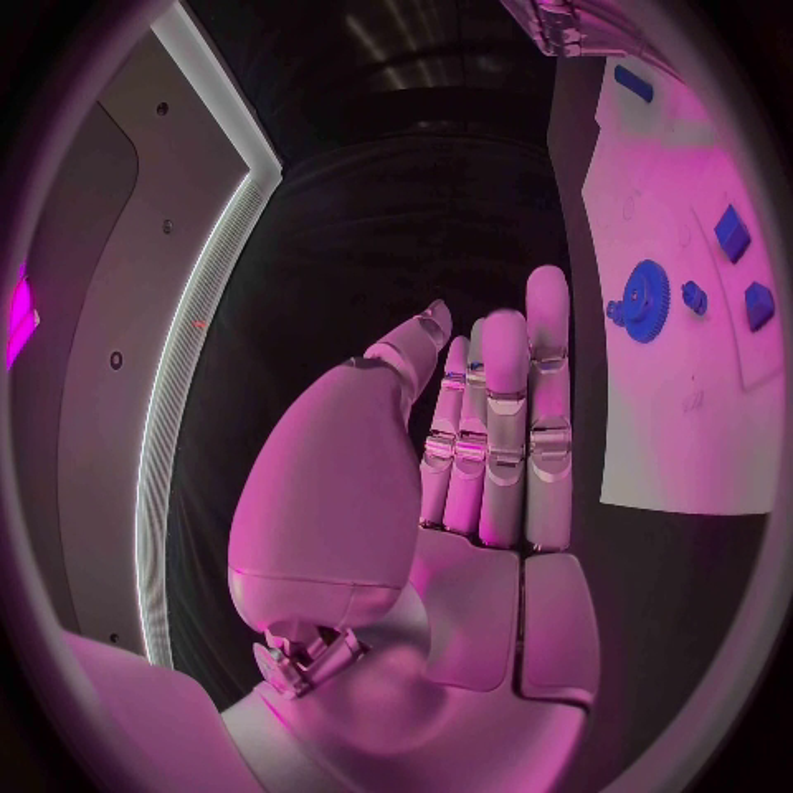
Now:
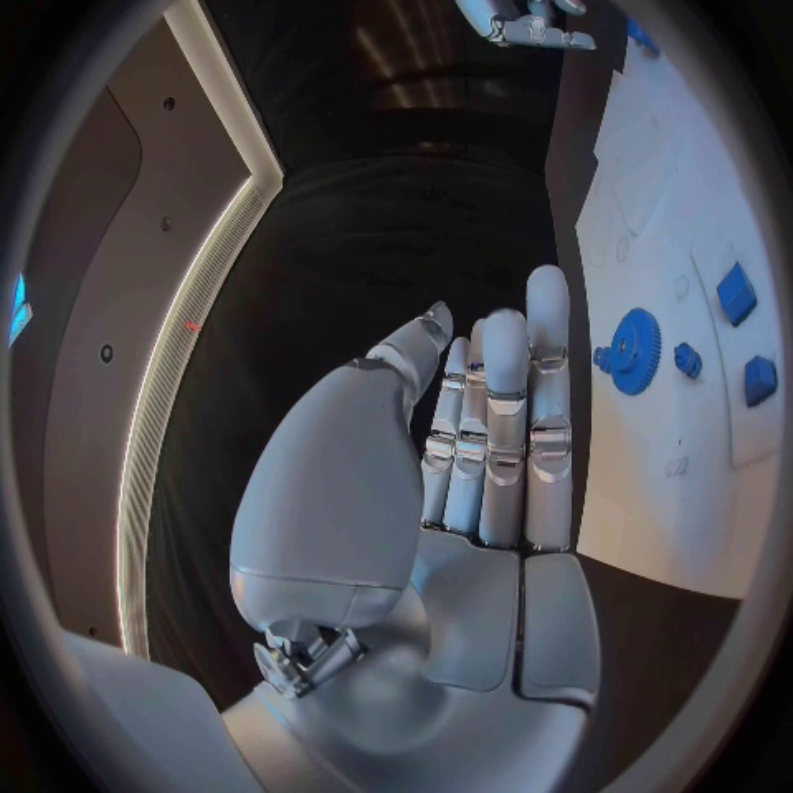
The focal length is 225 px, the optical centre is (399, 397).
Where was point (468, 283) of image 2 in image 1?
[475, 257]
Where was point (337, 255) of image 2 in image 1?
[342, 239]
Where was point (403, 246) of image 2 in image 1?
[409, 226]
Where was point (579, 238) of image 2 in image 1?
[585, 203]
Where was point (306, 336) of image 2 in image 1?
[316, 321]
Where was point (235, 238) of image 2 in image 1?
[237, 235]
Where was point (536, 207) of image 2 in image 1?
[539, 179]
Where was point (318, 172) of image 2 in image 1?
[316, 161]
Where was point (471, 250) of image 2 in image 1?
[477, 224]
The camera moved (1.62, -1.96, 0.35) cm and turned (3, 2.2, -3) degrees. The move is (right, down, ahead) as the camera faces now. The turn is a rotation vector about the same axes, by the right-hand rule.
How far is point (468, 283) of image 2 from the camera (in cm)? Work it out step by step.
In image 1: (475, 257)
Lens distortion: too large to triangulate
Depth by eye ≈ 66.2 cm
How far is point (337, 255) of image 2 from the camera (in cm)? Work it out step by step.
In image 1: (342, 239)
Lens distortion: too large to triangulate
Depth by eye ≈ 84.6 cm
